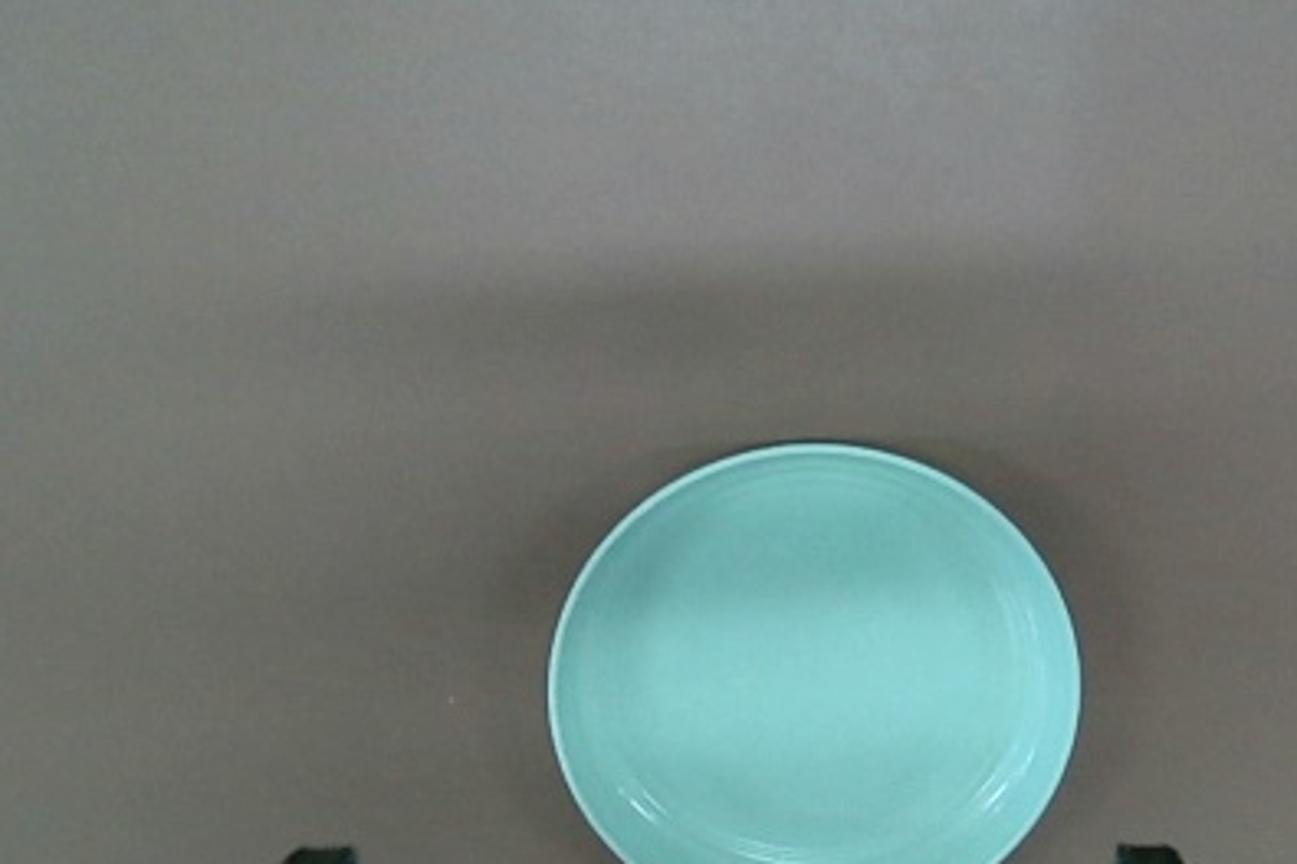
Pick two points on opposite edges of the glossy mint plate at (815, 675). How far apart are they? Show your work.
Actual size ~ 19.7 cm
Edges: (549, 688), (1078, 688)
Size in the image = 1078 - 549 = 529 px
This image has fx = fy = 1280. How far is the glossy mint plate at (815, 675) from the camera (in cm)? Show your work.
Distance from the camera = focal length * actual size / size in the image = 1280 * 19.7 / 529 = 47.7 cm
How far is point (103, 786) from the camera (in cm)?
50.1
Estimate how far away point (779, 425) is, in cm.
47.7
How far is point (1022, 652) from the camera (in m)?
0.49
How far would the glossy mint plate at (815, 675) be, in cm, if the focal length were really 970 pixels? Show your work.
Distance from the camera = focal length * actual size / size in the image = 970 * 19.7 / 529 = 36.1 cm
